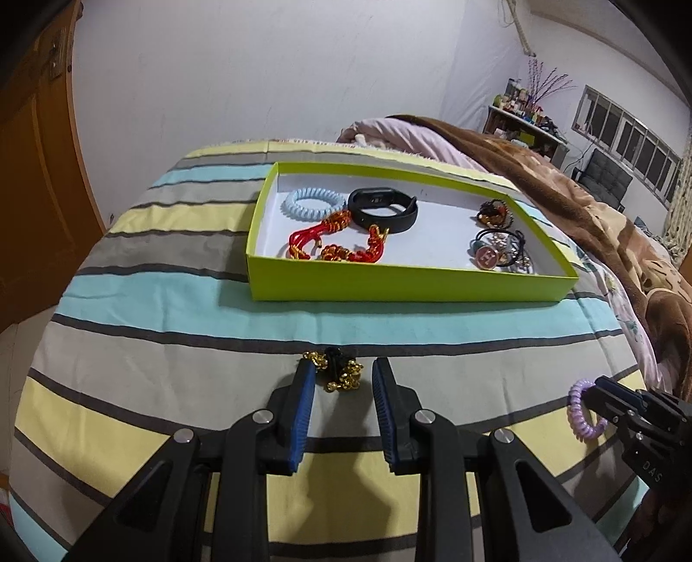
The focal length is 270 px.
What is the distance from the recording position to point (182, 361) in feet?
0.403

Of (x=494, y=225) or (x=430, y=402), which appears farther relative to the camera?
(x=494, y=225)

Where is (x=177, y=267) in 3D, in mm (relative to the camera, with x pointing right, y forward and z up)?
(-118, 165, 21)

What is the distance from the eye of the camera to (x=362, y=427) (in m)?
0.116

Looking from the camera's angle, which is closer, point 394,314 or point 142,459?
point 142,459

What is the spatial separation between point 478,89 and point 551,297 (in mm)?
2246

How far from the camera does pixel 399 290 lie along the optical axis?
158 millimetres

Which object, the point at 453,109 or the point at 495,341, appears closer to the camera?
the point at 495,341

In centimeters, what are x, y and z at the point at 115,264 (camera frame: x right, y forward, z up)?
(-18.5, 15.8, 2.6)

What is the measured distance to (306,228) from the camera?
0.210 metres

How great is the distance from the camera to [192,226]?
199mm

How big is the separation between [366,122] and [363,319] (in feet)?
2.203

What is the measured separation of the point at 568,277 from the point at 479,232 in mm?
108

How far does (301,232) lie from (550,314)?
0.226 metres

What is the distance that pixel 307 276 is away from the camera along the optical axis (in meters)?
0.144

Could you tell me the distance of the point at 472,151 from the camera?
55.1 centimetres

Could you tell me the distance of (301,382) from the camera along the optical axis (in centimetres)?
10.0

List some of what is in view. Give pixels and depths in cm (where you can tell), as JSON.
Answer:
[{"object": "black knot", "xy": [338, 370], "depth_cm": 12.7}, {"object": "brown blanket", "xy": [562, 202]}, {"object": "black band", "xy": [383, 209]}, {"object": "purple coil hair tie", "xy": [576, 409]}, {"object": "pale blue coil tie", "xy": [312, 202]}, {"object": "lime-green box", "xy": [406, 285], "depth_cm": 15.5}]
